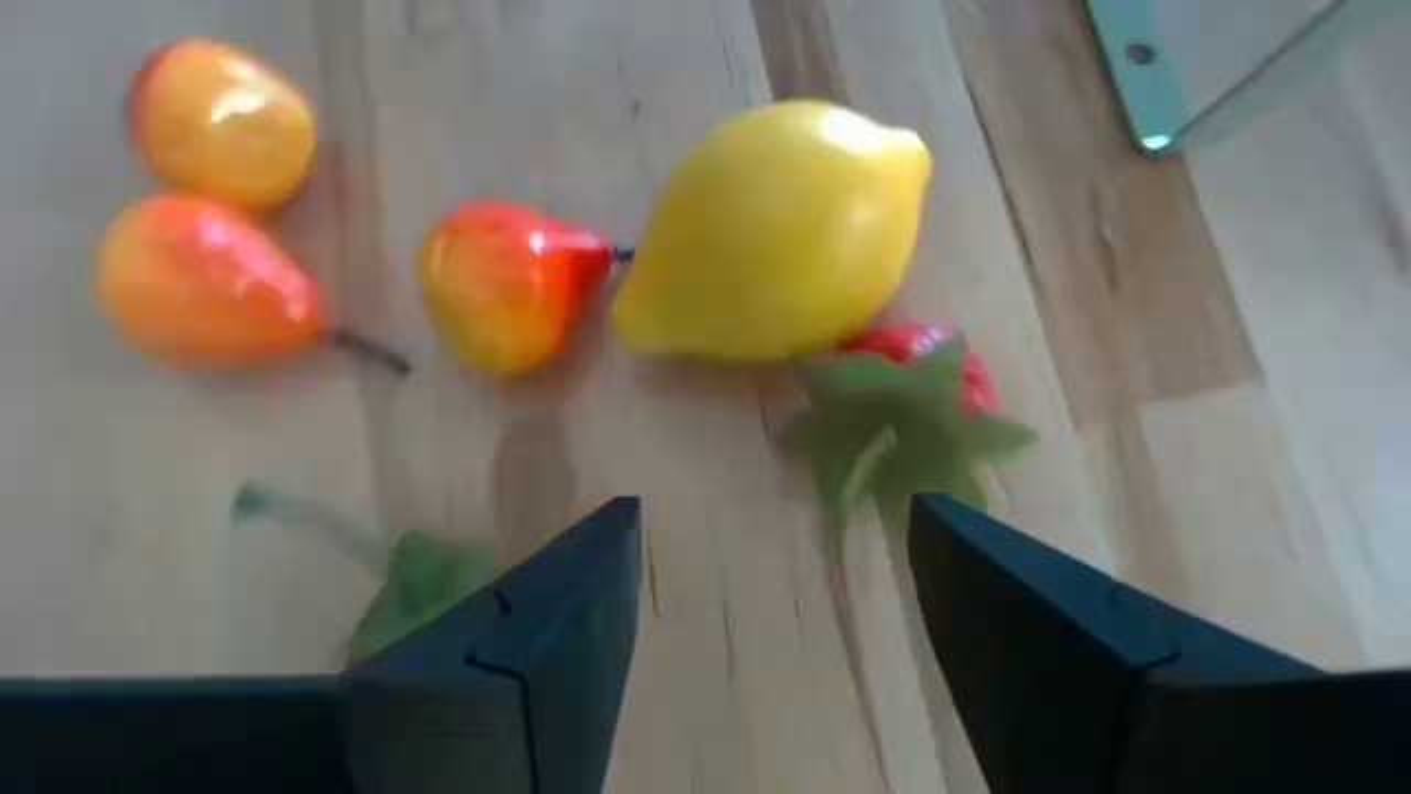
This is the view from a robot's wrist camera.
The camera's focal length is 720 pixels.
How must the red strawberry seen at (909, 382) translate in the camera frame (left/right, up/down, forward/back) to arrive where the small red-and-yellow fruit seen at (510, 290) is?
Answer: 7.0 centimetres left; 1.6 centimetres up; 0.4 centimetres back
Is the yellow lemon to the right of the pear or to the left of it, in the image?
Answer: Right
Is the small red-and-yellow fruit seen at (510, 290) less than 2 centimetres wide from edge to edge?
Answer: No
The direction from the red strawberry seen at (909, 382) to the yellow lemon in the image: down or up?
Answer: Up
